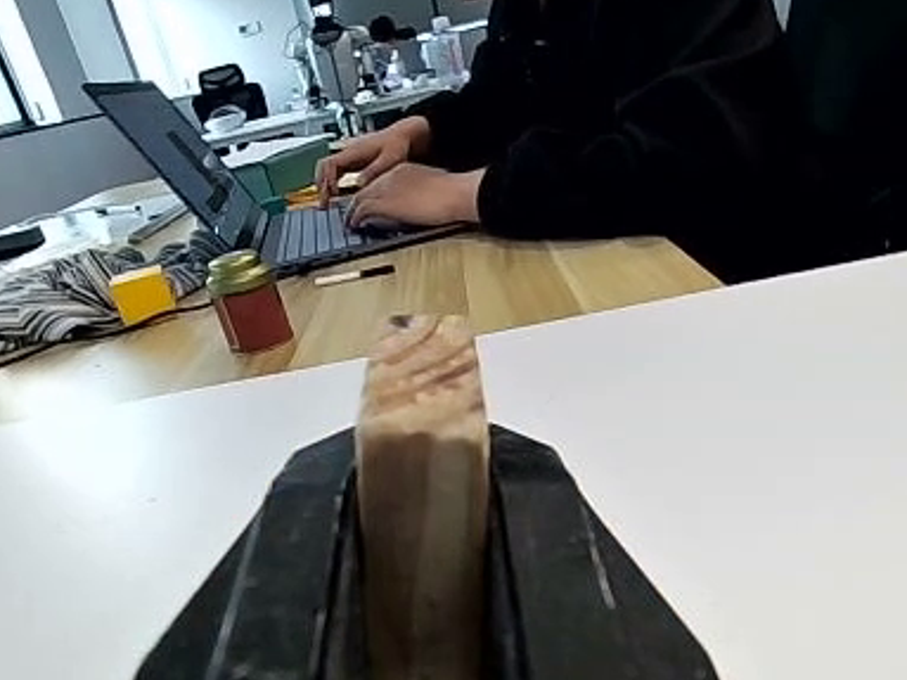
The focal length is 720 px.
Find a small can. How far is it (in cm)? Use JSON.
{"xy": [242, 283], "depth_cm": 54.2}
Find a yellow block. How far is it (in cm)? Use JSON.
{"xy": [143, 292], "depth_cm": 68.8}
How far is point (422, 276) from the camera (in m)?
0.63
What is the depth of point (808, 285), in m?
0.42
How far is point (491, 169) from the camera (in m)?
0.72
